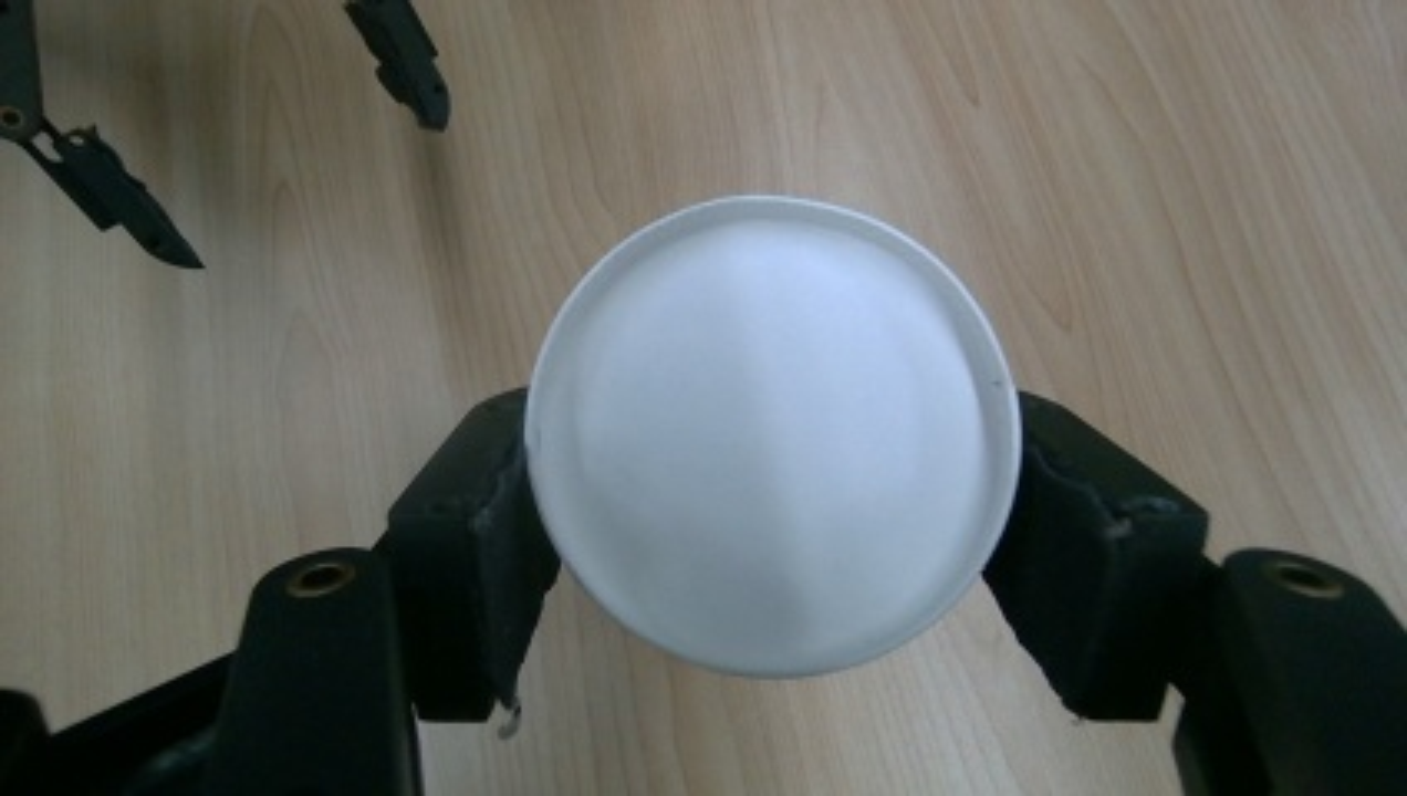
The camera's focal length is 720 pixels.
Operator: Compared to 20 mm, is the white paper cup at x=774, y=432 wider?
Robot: yep
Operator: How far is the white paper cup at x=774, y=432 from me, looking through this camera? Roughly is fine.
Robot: 82 mm
